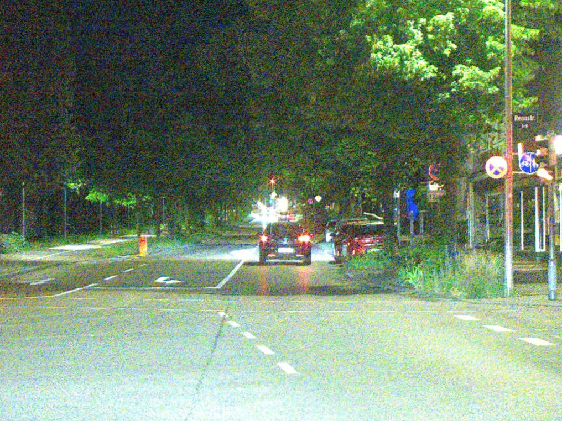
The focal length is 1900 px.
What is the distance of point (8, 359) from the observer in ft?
66.8

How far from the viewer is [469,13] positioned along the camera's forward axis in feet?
127

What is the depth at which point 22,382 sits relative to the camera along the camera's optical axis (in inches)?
683

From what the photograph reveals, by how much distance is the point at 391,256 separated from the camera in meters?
57.3

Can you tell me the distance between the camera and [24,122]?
68000 mm

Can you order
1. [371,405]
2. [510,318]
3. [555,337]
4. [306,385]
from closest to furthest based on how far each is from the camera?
[371,405], [306,385], [555,337], [510,318]

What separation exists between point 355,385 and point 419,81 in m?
26.7

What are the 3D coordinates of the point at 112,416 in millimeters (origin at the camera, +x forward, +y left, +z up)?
(14408, 1288, -1562)

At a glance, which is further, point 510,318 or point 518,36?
point 518,36

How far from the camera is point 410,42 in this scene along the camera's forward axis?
127ft

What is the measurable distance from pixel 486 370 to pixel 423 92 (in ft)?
76.1

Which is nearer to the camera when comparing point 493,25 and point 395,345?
point 395,345

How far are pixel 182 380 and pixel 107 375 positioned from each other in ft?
3.01

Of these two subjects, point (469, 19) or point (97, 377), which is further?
point (469, 19)

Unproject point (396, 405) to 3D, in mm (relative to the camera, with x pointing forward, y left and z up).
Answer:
(15683, -956, -1603)

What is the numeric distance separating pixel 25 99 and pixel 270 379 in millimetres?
51039

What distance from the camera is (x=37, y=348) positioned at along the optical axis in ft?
72.8

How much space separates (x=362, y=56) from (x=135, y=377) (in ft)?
83.4

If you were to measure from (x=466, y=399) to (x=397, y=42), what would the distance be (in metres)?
22.9

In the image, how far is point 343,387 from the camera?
17.4 m

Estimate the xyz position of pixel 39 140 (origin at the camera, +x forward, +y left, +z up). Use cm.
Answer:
(6913, 884, 254)

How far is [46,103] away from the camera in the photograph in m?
69.6

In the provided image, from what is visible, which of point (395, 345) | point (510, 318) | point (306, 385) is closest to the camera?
point (306, 385)
